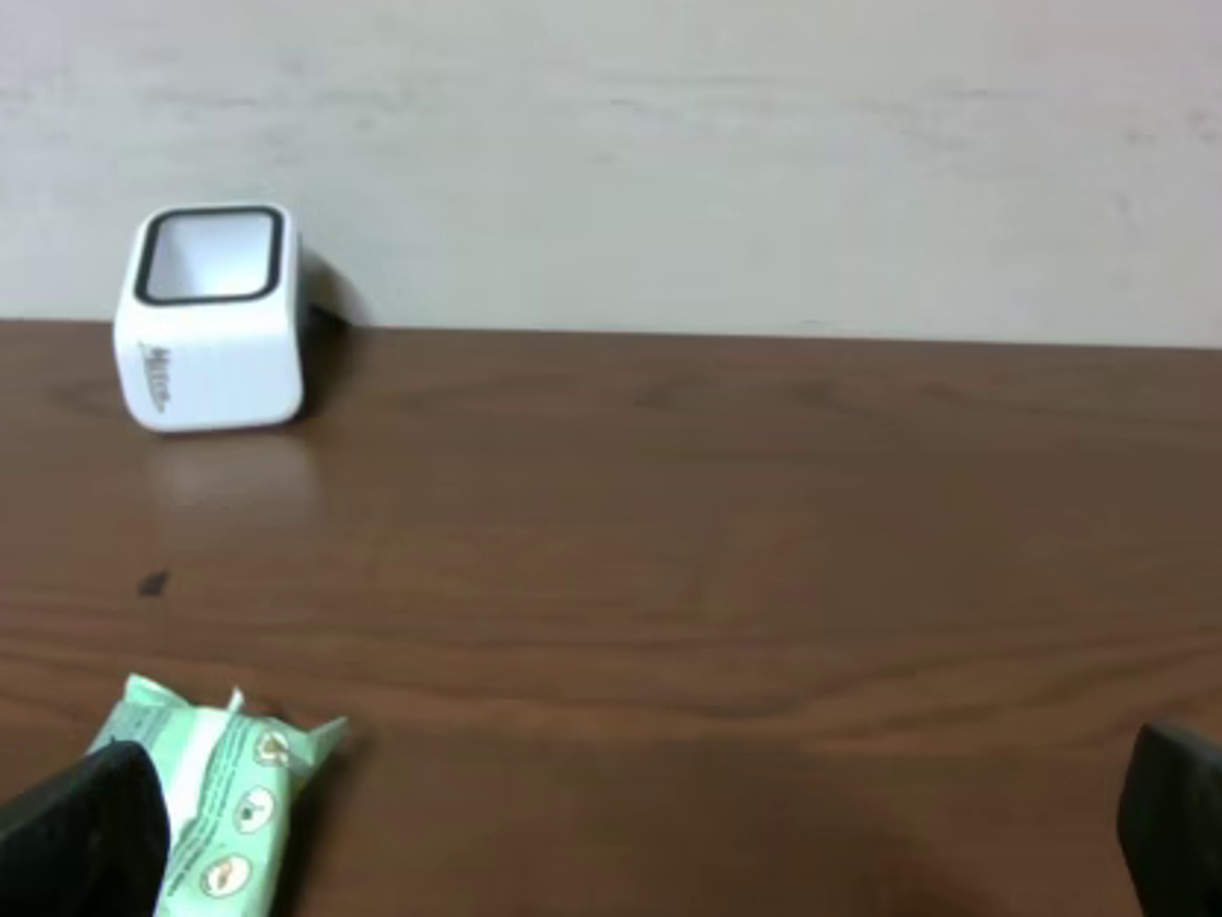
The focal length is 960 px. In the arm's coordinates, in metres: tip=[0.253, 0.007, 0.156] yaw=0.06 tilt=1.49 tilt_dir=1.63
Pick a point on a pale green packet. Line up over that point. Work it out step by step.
Pale green packet: at (233, 759)
Spot straight below the gripper: below the image
Gap right in the image: about -0.110 m
Gap up in the image: about 0.124 m
Image right, in the arm's axes = (cos(yaw), sin(yaw)) = (cos(0.06), sin(0.06)) = (0.998, 0.060)
Image up, in the arm's axes = (-sin(yaw), cos(yaw)) = (-0.060, 0.998)
Move = gap right * image right + gap up * image up = -0.110 * (0.998, 0.060) + 0.124 * (-0.060, 0.998) = (-0.117, 0.117) m
Target = tip + move = (0.253, 0.007) + (-0.117, 0.117) = (0.136, 0.124) m
Length of the move = sqrt((-0.117)^2 + 0.117^2) = 0.165 m
Lined up already (within 0.02 m)? 0.165 >= 0.02, so no
